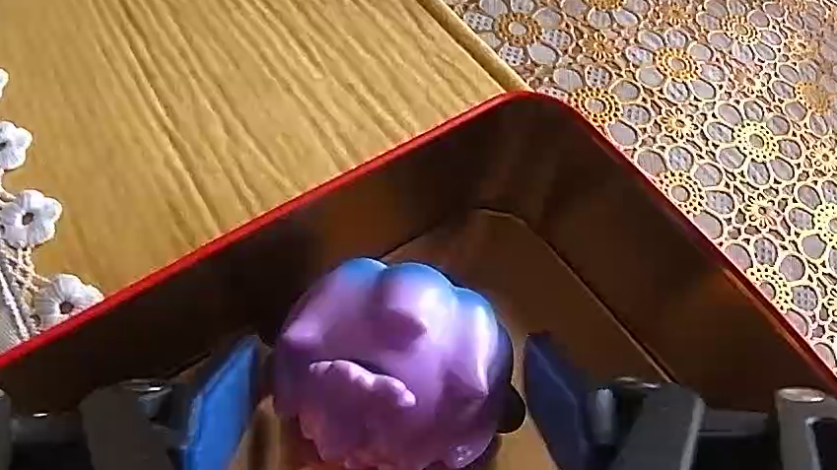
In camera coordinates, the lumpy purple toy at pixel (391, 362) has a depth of 13.8 cm.
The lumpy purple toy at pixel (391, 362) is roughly 4.7 cm across.
